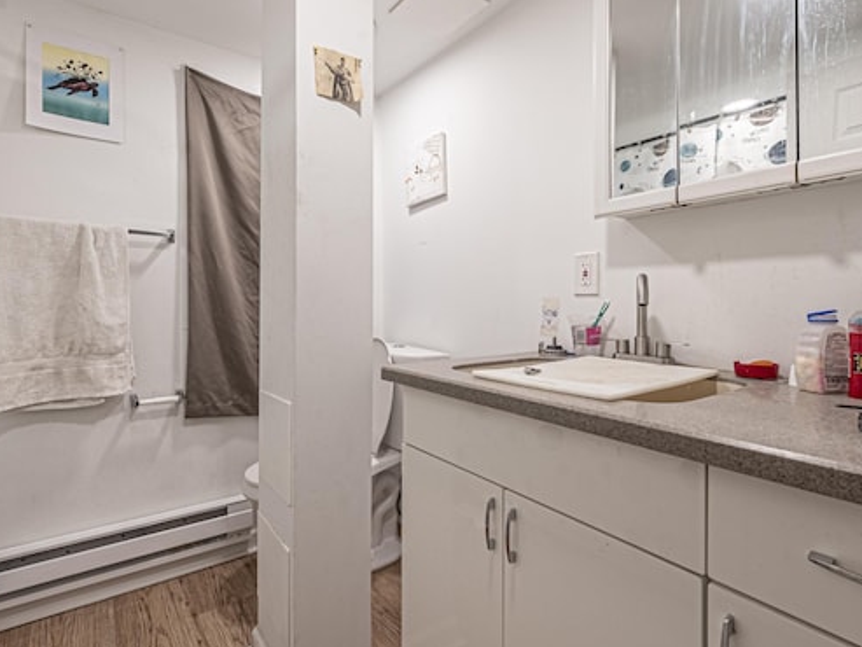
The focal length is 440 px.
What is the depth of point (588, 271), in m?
1.442
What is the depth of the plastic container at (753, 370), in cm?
101.5
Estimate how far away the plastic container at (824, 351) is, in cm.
87.0
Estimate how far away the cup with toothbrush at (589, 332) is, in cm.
137.4
